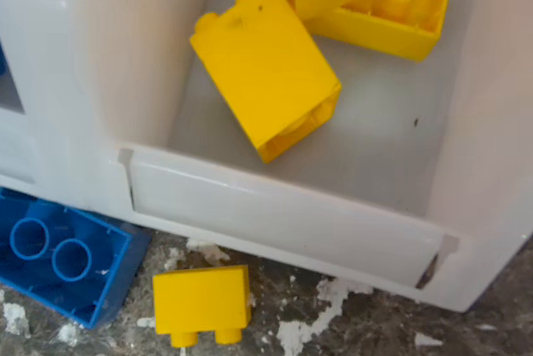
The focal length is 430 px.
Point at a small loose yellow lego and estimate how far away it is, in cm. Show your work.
Pixel: (202, 301)
Endpoints: (154, 311), (251, 303)
Apparent span = √((251 - 154)² + (311 - 303)²) = 97 px
True span ≈ 3.3 cm
Depth = focal length · true span / apparent span = 430 · 3.3 / 97 = 14.6 cm
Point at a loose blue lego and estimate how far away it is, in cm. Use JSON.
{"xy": [58, 264], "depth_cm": 14.3}
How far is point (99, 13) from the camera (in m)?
0.095
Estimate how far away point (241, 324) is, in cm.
14.7
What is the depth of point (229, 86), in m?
0.131
